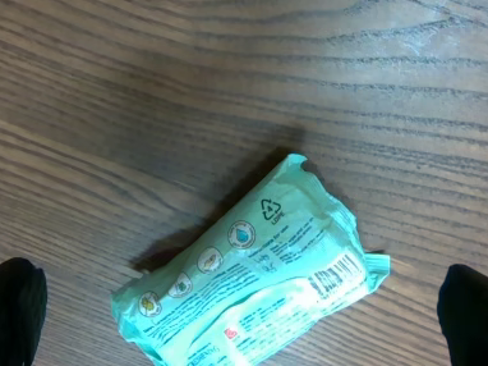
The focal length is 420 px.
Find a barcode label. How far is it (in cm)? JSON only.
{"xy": [339, 278], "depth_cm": 19.7}
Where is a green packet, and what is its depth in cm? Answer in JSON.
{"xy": [276, 268], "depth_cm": 19.3}
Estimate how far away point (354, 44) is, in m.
0.194
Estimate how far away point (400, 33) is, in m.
0.191
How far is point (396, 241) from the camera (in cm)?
21.1
